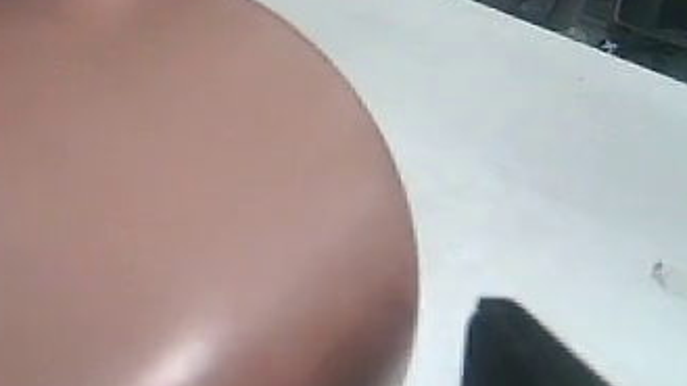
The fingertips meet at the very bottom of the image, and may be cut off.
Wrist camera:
Question: From the camera's perspective on the wrist, up or down to point at the pink mug?
Answer: up

Question: Does aligning the hand with the pink mug involve moving right? True or false?
Answer: false

